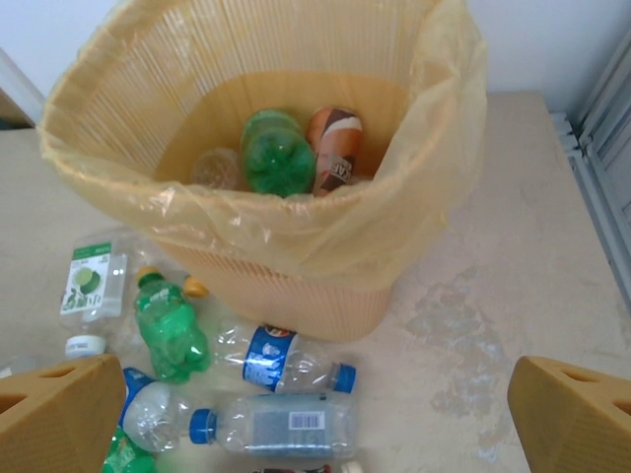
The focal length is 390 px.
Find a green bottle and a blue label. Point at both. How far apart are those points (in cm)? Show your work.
Green bottle: at (174, 337), depth ≈ 41.4 cm
Blue label: at (263, 367), depth ≈ 39.8 cm
Offset in the image plane ≈ 10.1 cm
Depth offset = 41.4 - 39.8 = 1.6 cm
Distance = sqrt(offset in the image plane^2 + depth offset^2) = sqrt(10.1^2 + 1.6^2) = 10.2 cm
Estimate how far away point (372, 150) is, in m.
0.433
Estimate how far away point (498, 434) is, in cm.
37.8
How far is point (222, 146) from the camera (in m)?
0.430
